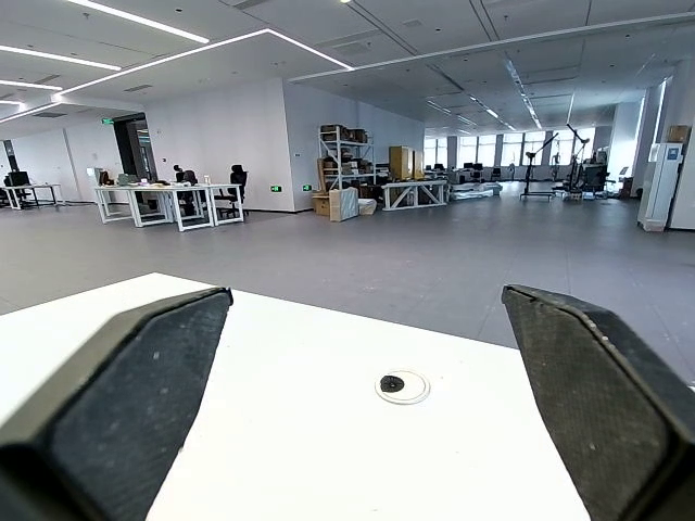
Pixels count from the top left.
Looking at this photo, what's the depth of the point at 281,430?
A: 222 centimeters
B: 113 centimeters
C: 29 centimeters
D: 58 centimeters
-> C
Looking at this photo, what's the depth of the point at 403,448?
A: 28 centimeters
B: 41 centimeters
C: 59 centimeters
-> A
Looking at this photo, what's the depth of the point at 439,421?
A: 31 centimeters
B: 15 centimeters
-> A
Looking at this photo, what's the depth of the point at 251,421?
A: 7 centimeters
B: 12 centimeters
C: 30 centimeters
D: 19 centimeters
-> C
